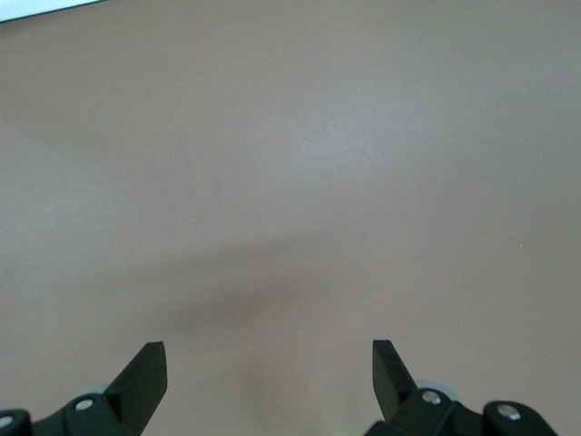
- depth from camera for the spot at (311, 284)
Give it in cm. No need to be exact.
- around 67 cm
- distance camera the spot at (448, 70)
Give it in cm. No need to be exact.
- around 62 cm
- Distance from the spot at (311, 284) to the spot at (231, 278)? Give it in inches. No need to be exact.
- around 6 in
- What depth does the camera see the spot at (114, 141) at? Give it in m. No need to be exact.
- around 0.65 m
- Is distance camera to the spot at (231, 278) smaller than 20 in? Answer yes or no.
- no
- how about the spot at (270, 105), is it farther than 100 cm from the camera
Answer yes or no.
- no
